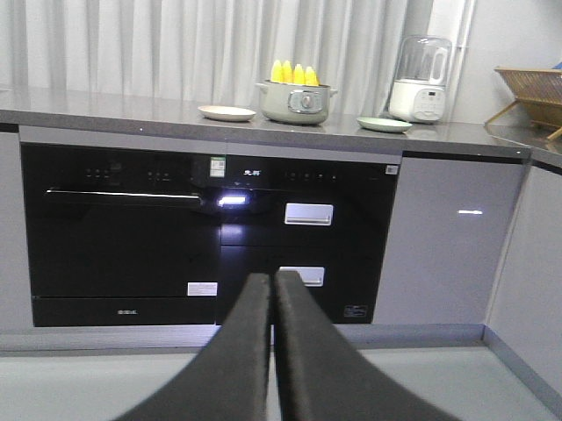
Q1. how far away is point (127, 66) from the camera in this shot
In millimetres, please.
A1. Looks like 1832 millimetres.

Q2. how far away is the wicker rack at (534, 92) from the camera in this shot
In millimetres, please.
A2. Looks like 1955 millimetres.

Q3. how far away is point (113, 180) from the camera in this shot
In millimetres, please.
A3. Looks like 1324 millimetres.

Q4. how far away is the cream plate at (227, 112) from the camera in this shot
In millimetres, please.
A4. Looks like 1517 millimetres.

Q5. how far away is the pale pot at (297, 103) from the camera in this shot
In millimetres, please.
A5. Looks like 1437 millimetres.

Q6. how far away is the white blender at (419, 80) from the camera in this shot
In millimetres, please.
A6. Looks like 1891 millimetres.

